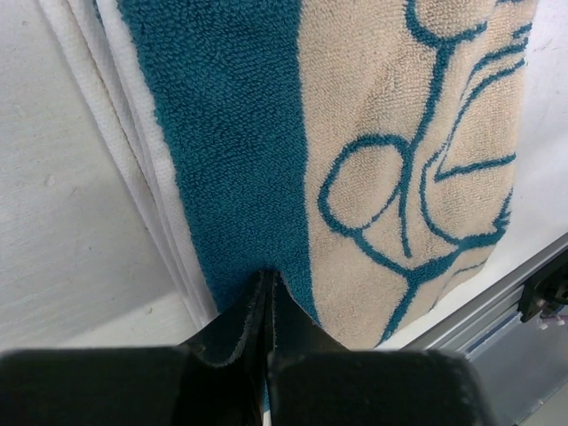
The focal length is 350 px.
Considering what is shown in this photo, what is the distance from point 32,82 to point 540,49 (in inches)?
9.91

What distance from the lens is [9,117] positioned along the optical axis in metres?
0.10

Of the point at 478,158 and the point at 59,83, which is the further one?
the point at 478,158

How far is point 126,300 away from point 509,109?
195mm

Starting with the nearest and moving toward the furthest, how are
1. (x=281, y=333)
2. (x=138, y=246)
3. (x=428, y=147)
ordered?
(x=281, y=333) < (x=138, y=246) < (x=428, y=147)

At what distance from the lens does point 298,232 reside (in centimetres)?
14.5

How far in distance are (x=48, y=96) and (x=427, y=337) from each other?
1.051 feet

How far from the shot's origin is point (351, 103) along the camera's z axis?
0.13 m

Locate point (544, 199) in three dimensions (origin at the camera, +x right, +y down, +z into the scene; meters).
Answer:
(0.225, -0.015, 0.302)

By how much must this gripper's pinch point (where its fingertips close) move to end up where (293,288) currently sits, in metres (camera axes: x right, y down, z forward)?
(0.010, 0.009, 0.008)

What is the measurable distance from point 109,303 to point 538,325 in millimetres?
534

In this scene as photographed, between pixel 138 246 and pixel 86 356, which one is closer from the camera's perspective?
pixel 86 356

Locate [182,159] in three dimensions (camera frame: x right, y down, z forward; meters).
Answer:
(-0.034, -0.018, 0.108)

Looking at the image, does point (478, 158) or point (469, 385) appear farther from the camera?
point (478, 158)

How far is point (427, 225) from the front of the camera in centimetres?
18.0

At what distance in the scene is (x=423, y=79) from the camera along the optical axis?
13.2 centimetres

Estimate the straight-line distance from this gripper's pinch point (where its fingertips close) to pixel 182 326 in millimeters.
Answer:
51

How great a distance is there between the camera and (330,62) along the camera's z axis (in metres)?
0.12

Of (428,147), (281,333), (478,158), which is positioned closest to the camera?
(281,333)

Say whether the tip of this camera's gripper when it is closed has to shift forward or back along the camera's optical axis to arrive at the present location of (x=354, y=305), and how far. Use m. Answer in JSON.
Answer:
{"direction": "forward", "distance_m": 0.031}

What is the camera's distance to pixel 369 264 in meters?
0.17

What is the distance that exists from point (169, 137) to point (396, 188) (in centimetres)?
10.1

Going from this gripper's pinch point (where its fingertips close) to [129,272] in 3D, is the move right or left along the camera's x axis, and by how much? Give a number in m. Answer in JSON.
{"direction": "left", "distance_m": 0.055}

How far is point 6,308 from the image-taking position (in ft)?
0.39

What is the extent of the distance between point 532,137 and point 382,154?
17.0 cm

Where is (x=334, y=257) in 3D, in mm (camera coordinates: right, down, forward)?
(21, 20, 161)

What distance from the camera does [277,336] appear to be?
7.9 cm
